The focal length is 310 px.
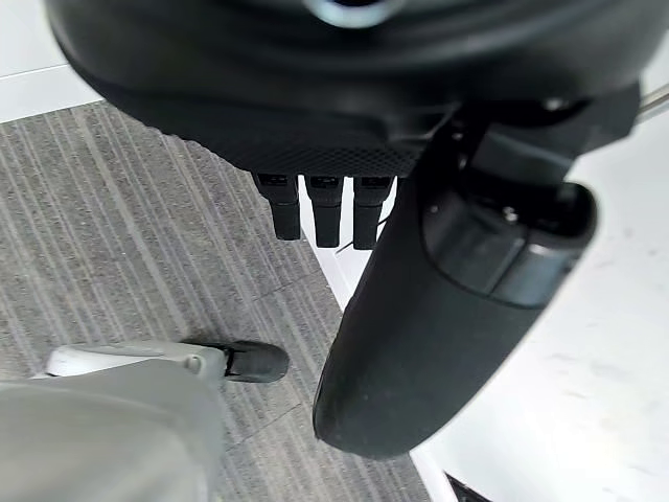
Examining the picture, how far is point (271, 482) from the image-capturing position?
1.798 feet

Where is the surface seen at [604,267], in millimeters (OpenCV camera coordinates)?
(157, 1, 192)

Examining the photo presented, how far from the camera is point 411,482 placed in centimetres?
61.9

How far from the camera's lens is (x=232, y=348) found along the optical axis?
54.0 centimetres

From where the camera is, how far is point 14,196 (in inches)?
20.50

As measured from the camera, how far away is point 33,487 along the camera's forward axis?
10.4 centimetres

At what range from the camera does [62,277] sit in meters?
0.532

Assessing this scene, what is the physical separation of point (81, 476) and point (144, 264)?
54.3 cm

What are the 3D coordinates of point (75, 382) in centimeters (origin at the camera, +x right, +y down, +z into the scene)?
(-13.9, 5.9, 15.7)

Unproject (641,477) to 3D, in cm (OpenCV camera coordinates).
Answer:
(21.5, 15.7, 22.4)

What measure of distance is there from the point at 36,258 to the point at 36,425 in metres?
0.571

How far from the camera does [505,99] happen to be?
1.73 inches

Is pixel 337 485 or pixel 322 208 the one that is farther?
pixel 337 485

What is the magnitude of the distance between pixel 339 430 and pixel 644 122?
0.661ft

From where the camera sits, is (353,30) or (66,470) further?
(66,470)

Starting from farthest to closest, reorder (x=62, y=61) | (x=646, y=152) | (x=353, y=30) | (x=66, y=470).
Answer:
(x=62, y=61) > (x=646, y=152) > (x=66, y=470) > (x=353, y=30)

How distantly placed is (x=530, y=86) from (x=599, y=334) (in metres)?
0.233

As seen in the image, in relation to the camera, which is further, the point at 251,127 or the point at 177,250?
the point at 177,250

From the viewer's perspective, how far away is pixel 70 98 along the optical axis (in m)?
0.538

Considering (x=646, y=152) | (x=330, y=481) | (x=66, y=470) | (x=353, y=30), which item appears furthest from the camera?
(x=330, y=481)

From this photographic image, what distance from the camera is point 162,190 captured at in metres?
0.600

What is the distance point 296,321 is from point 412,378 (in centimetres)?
61.2

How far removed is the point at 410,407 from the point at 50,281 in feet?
2.283
